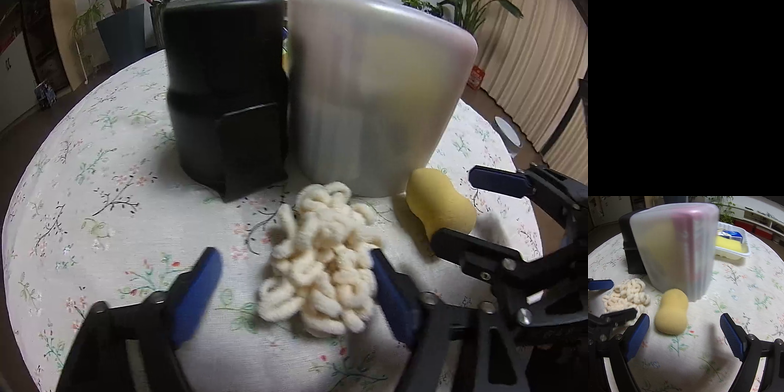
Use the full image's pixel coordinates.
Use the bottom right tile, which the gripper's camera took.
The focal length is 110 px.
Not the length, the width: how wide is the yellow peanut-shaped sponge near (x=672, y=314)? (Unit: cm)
3.5

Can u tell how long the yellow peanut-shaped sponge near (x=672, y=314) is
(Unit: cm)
5.6

